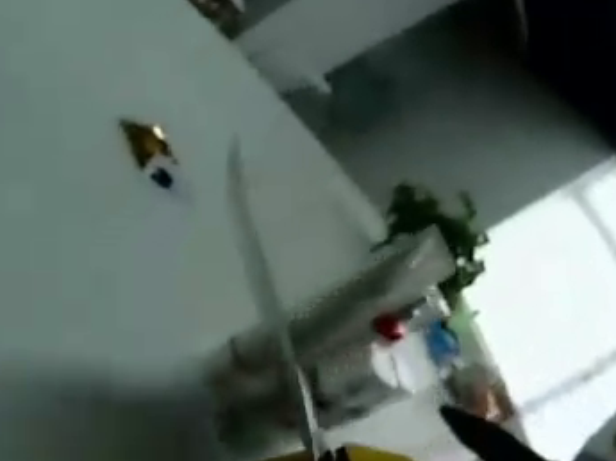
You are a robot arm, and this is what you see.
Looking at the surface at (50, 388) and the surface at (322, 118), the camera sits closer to the surface at (50, 388).
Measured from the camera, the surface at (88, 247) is 22.5 cm away.
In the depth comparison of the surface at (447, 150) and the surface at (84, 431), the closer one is the surface at (84, 431).
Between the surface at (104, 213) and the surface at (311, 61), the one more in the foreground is the surface at (104, 213).
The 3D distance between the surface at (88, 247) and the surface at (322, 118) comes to 357.8 cm.
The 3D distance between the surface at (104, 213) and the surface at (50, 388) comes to 14.4 cm.
